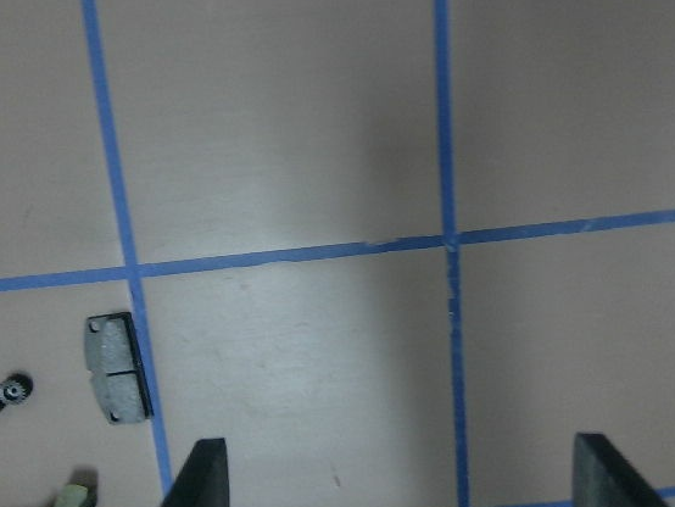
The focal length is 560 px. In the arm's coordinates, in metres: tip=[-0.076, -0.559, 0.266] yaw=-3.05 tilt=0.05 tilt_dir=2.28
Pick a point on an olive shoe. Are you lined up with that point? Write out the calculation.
Olive shoe: at (76, 502)
Spot straight below the gripper: (361, 265)
Offset right in the image ≈ -0.227 m
Offset up in the image ≈ -0.179 m
Image right, in the arm's axes = (cos(yaw), sin(yaw)) = (cos(-3.05), sin(-3.05)) = (-0.996, -0.091)
Image up, in the arm's axes = (-sin(yaw), cos(yaw)) = (0.091, -0.996)
Move = offset right × image right + offset up × image up = -0.227 × (-0.996, -0.091) + (-0.179) × (0.091, -0.996) = (0.210, 0.199) m
New position = tip + move = (-0.076, -0.559) + (0.210, 0.199) = (0.134, -0.360) m
Length of the move = √(0.210² + 0.199²) = 0.289 m
Lined up (within 0.02 m)? 0.289 ≥ 0.02, so no
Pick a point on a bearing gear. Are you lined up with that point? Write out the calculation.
Bearing gear: at (3, 394)
Spot straight below the gripper: (361, 265)
Offset right in the image ≈ -0.278 m
Offset up in the image ≈ -0.091 m
Image right, in the arm's axes = (cos(yaw), sin(yaw)) = (cos(-3.05), sin(-3.05)) = (-0.996, -0.091)
Image up, in the arm's axes = (-sin(yaw), cos(yaw)) = (0.091, -0.996)
Move = offset right × image right + offset up × image up = -0.278 × (-0.996, -0.091) + (-0.091) × (0.091, -0.996) = (0.269, 0.116) m
New position = tip + move = (-0.076, -0.559) + (0.269, 0.116) = (0.193, -0.443) m
Length of the move = √(0.269² + 0.116²) = 0.293 m
Lined up (within 0.02 m)? 0.293 ≥ 0.02, so no
